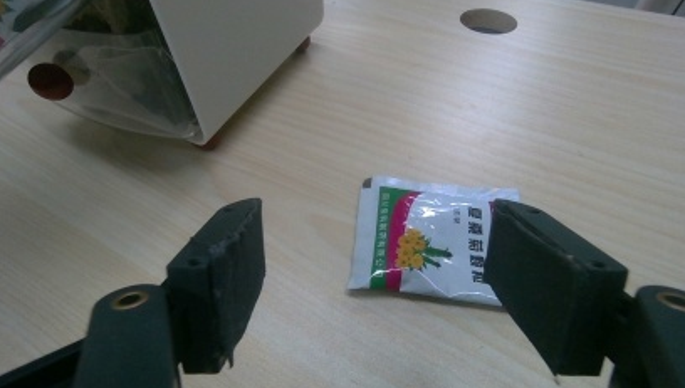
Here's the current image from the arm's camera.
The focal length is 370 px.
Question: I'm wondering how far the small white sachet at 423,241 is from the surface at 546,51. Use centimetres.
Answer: The distance is about 21.9 centimetres.

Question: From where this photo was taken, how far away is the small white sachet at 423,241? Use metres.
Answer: 0.171 metres or so.

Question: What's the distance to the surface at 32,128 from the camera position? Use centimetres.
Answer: The surface at 32,128 sits about 24.1 centimetres away.

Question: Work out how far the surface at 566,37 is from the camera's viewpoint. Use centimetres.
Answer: Roughly 30.3 centimetres.

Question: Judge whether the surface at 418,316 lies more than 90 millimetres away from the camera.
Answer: Yes

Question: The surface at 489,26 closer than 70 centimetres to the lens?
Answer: Yes

